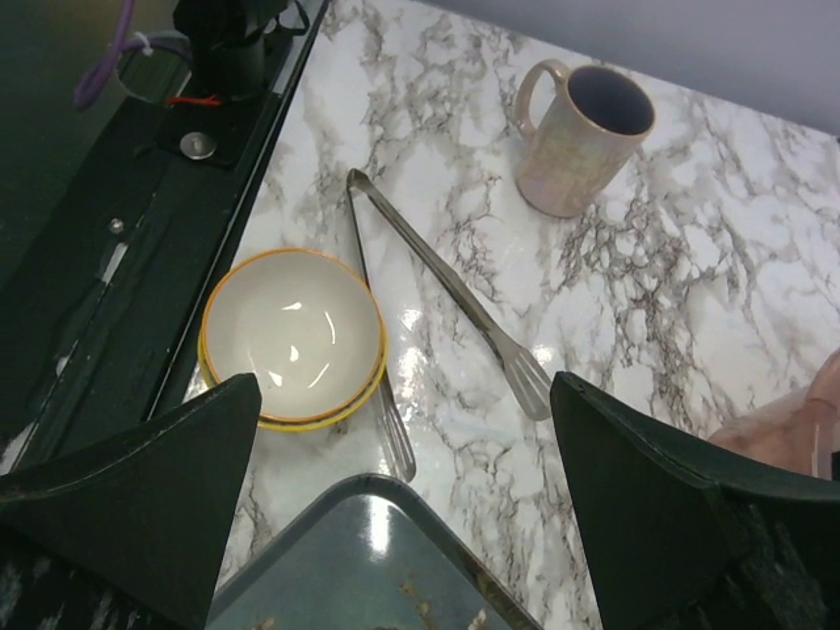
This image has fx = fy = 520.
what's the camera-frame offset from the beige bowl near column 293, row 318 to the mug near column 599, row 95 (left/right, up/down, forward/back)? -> 24.8 centimeters right, then 20.3 centimeters up, then 12.0 centimeters forward.
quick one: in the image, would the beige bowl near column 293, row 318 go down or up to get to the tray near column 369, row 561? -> Down.
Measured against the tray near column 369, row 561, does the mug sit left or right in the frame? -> Right.
